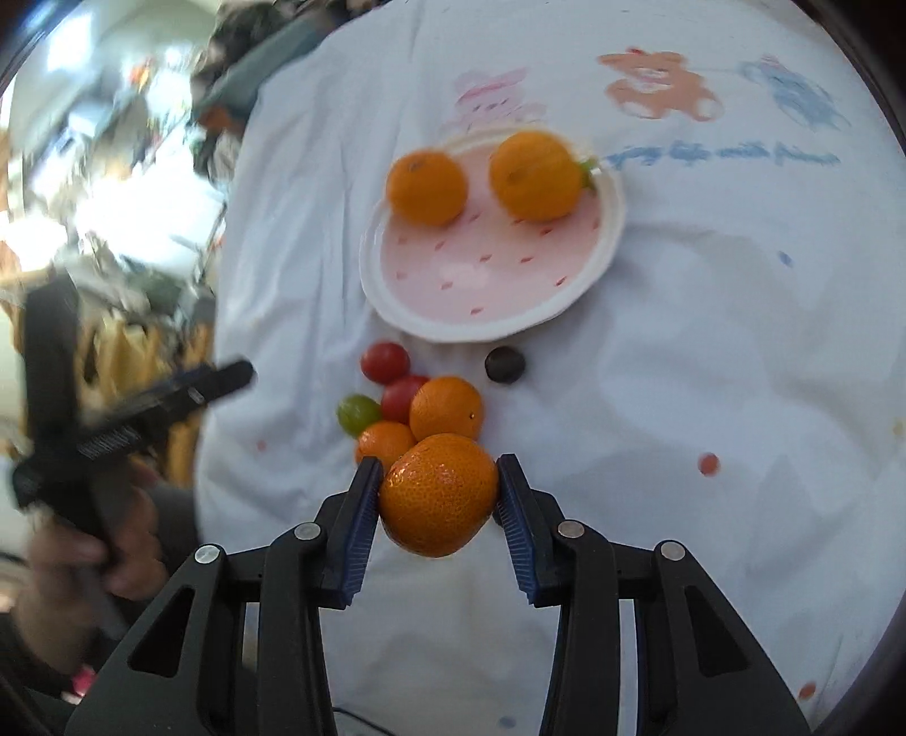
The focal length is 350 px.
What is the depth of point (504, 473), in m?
0.105
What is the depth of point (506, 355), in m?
0.197
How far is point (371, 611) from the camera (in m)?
0.183
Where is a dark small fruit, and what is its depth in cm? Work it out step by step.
Pixel: (504, 364)
Edges: (484, 365), (525, 365)
Size in the image = 525 - 484 = 41 px
True size ≈ 2.4 cm
Distance = focal length * true size / size in the image = 350 * 2.4 / 41 = 20.5 cm
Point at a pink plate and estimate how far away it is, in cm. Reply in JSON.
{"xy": [486, 277], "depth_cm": 23.3}
